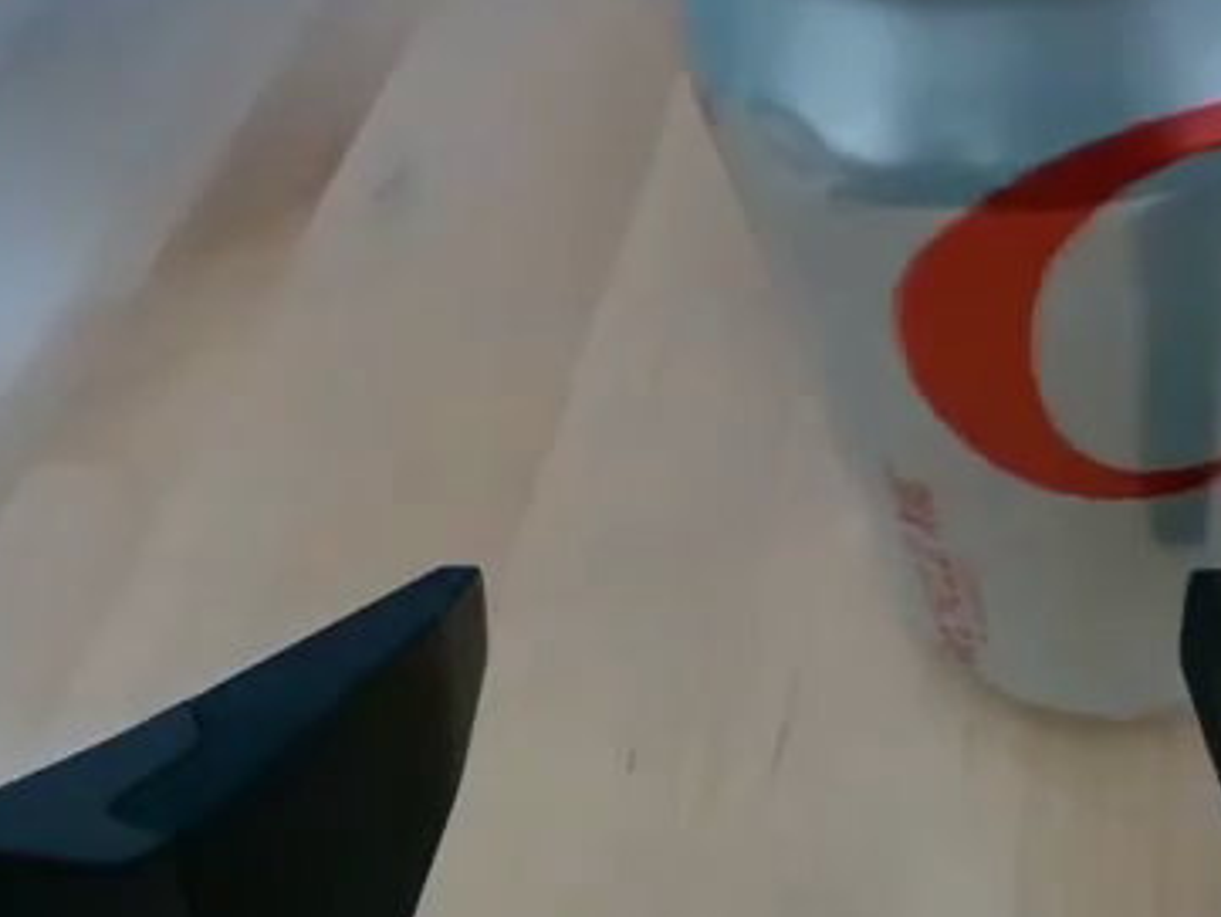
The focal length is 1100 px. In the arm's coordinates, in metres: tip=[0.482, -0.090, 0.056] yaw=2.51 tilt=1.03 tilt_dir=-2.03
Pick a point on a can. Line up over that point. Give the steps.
Can: pixel (1097, 32)
Where the gripper would land: (916, 802)
Gap right in the picture ≈ 0.031 m
Gap up in the picture ≈ 0.023 m
Picture right, in the arm's axes = (cos(yaw), sin(yaw)) = (cos(2.51), sin(2.51)) = (-0.807, 0.590)
Picture up, in the arm's axes = (-sin(yaw), cos(yaw)) = (-0.590, -0.807)
Move = gap right × picture right + gap up × picture up = 0.031 × (-0.807, 0.590) + 0.023 × (-0.590, -0.807) = (-0.039, 0.000) m
Target = tip + move = (0.482, -0.090) + (-0.039, 0.000) = (0.443, -0.090) m
Length of the move = √((-0.039)² + 0.000²) = 0.039 m
Lined up before the move (within 0.02 m)? 0.039 ≥ 0.02, so no
